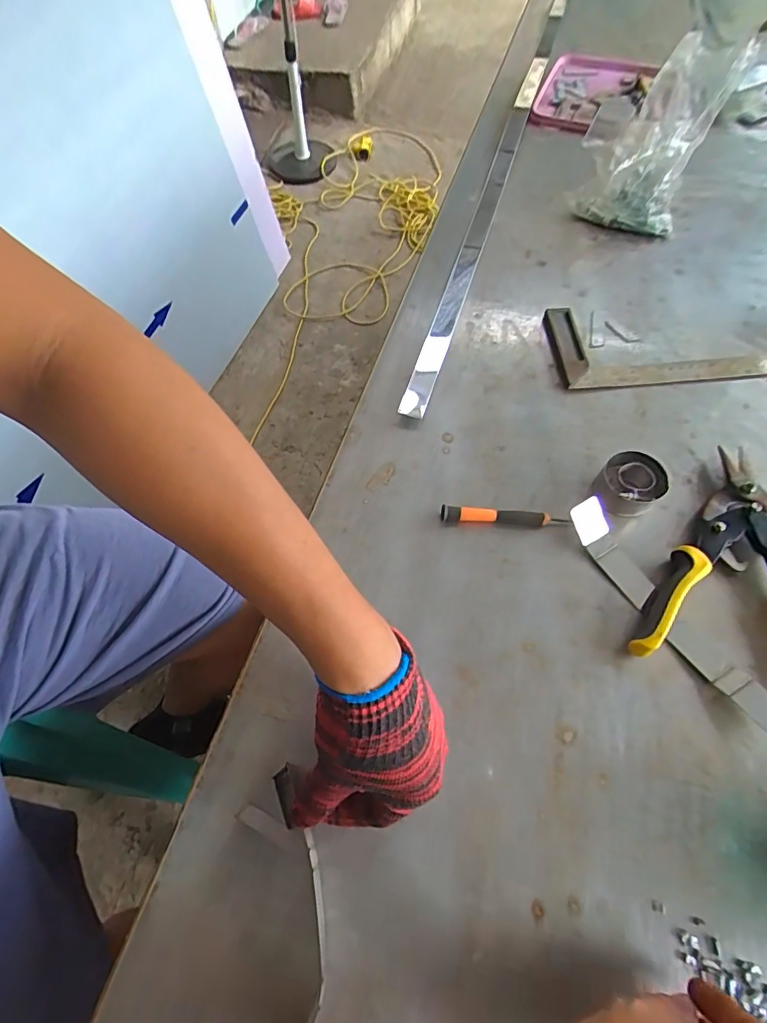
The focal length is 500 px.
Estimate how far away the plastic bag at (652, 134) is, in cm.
64.2
